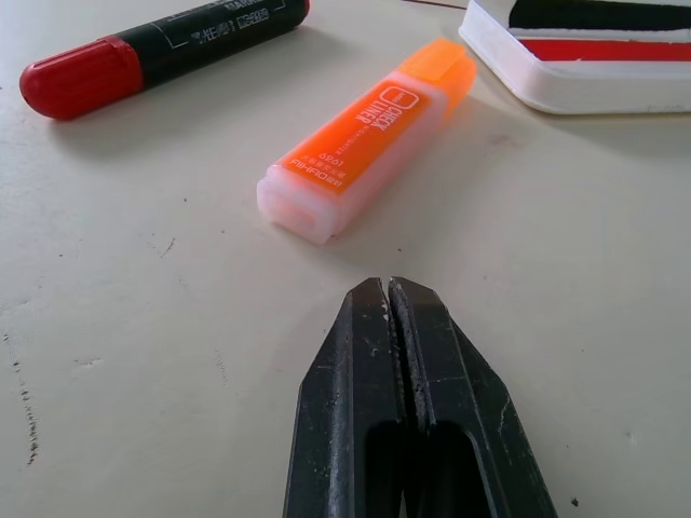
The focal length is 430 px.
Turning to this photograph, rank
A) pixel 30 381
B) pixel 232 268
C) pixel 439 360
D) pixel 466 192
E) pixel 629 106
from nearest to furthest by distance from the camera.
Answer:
1. pixel 439 360
2. pixel 30 381
3. pixel 232 268
4. pixel 466 192
5. pixel 629 106

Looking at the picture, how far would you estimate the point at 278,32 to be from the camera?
192mm

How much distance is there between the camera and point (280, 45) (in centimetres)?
18.9

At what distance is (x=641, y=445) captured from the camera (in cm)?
9.2

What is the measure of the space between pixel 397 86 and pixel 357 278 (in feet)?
0.248

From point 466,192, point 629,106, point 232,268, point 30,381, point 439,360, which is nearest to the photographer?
point 439,360

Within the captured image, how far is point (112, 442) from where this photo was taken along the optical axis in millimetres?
82

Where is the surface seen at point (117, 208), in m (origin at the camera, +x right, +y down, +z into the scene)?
(-0.064, -0.014, 0.119)

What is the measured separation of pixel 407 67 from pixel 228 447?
5.49 inches

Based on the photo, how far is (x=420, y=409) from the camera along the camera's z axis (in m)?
0.061

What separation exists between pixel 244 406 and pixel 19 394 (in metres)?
0.045

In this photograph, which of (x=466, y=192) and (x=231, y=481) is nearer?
(x=231, y=481)

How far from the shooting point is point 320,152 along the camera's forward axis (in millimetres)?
121

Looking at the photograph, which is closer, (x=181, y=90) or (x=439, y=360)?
(x=439, y=360)

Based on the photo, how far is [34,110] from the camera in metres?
0.143

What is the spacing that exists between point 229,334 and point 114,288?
0.102 feet

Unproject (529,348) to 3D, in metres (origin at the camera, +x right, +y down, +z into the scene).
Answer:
(0.045, 0.021, 0.104)

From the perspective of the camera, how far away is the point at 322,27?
0.205 metres

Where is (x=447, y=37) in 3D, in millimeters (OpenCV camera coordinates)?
(52, -114, 216)

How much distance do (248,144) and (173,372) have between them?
0.080m

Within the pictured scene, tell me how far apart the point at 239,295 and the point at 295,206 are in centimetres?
2.9

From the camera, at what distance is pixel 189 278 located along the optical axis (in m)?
0.107

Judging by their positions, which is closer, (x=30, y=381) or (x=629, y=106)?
(x=30, y=381)
